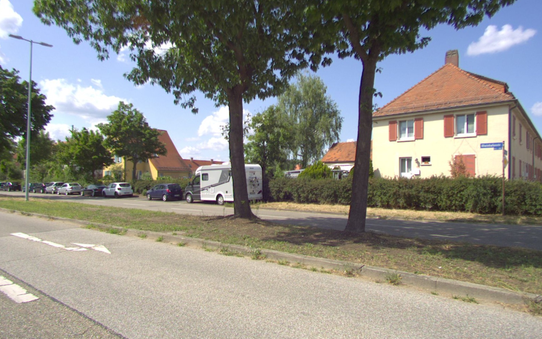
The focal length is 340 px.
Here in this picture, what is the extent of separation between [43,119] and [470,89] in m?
38.7

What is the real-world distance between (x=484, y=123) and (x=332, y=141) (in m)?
14.4

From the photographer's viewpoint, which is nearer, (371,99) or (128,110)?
(371,99)

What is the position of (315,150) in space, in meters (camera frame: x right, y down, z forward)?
(4.74, -1.92, 36.49)

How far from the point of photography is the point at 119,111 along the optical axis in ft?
124

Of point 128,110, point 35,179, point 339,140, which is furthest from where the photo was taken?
point 35,179

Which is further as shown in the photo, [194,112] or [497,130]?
[497,130]

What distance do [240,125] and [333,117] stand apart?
90.0 feet

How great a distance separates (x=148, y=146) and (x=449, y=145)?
28588mm

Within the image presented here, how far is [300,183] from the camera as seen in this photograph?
72.9 feet

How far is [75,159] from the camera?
41736 mm

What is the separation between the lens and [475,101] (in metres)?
22.2

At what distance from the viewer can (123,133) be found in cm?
3504

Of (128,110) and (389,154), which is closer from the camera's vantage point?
(389,154)

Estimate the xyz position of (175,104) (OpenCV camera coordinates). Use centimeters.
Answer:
(-349, -230, 1219)

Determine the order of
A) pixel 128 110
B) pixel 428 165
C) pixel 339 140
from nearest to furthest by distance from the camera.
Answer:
pixel 428 165 < pixel 339 140 < pixel 128 110

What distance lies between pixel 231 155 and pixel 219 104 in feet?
7.04

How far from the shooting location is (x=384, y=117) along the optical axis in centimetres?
2605

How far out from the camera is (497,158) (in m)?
21.7

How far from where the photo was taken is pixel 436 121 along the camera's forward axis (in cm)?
2398

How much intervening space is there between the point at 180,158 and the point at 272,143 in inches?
1550

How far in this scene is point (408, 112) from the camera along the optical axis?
24873mm

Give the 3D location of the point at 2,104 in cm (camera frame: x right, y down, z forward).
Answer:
(-2406, -566, 2917)
